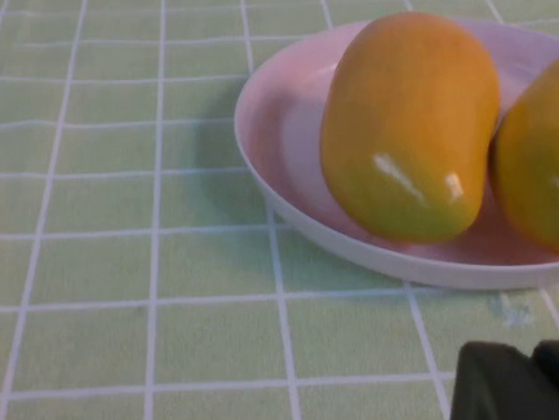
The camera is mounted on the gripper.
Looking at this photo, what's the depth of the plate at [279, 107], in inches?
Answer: 14.7 in.
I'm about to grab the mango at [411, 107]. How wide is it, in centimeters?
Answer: 6.2 cm.
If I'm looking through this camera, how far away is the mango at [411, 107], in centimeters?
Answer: 27.9 cm.
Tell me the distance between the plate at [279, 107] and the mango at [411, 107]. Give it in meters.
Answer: 0.104 m.
